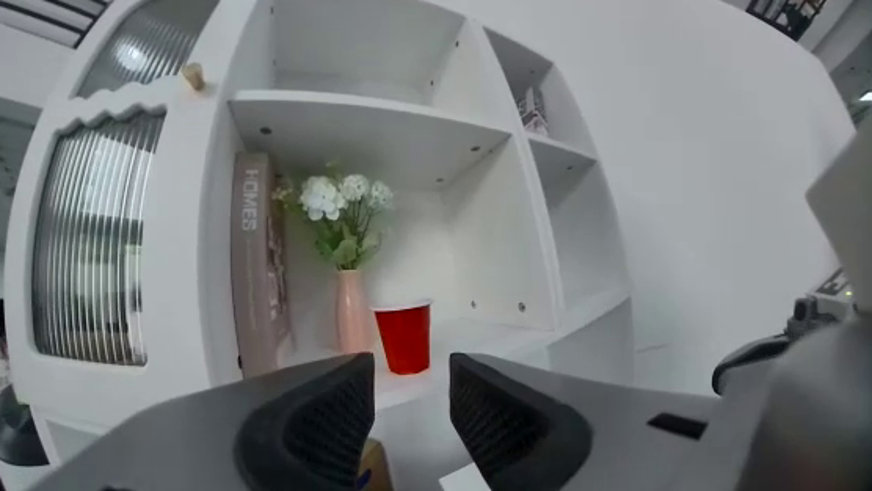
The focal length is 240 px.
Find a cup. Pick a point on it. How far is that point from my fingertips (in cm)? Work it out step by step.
Where the fingertips would meet: at (423, 347), depth ≈ 11.0 cm
Cup: at (403, 336), depth ≈ 24.0 cm
Ahead = object depth - fingertip depth = 24.0 - 11.0 = 13.0 cm
Right of the fingertips ≈ -1.2 cm
Down from the fingertips ≈ 5.0 cm
Distance = √(ahead² + right² + down²) = √(13.0² + (-1.2)² + 5.0²) = 14.0 cm
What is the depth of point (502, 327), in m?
0.37
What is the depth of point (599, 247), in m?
0.46
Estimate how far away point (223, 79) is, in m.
0.18
